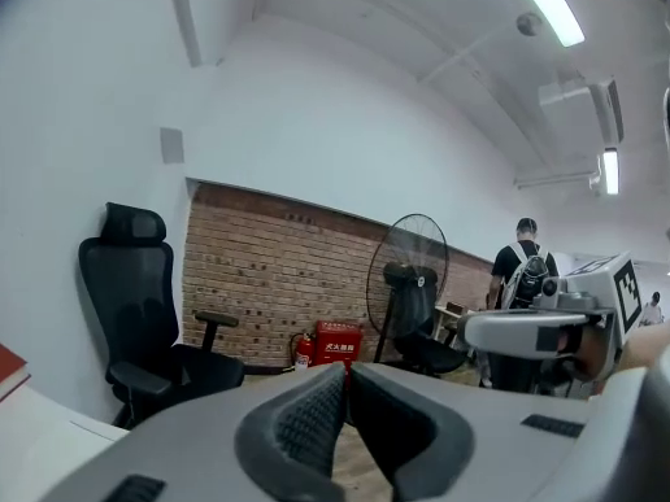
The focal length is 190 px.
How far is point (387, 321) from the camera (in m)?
1.144
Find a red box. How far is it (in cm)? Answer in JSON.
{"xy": [339, 345], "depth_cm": 143.3}
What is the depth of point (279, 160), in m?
1.154
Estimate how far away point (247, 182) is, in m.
1.105
